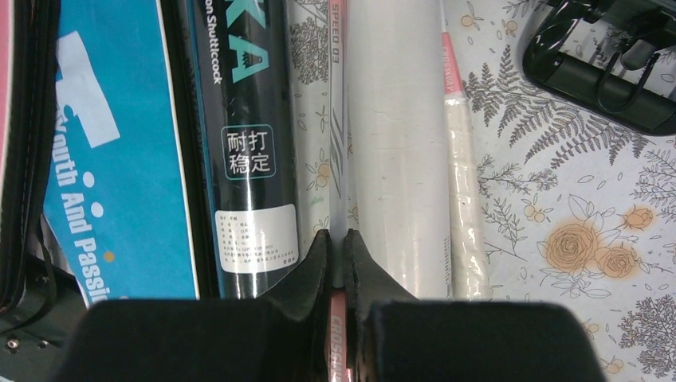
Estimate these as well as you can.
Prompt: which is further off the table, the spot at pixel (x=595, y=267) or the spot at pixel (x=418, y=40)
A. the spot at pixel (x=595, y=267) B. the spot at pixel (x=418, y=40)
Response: B

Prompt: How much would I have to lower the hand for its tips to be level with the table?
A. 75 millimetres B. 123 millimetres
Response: B

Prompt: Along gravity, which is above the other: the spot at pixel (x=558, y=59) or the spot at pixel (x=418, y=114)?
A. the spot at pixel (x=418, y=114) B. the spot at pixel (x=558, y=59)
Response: A

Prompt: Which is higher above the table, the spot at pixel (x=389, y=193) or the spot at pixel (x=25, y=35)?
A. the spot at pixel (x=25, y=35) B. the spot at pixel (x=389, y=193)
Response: B

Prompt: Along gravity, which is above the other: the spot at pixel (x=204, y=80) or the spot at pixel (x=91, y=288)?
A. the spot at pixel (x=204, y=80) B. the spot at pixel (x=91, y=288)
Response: A

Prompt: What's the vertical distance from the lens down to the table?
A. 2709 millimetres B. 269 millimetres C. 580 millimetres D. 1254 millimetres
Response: B

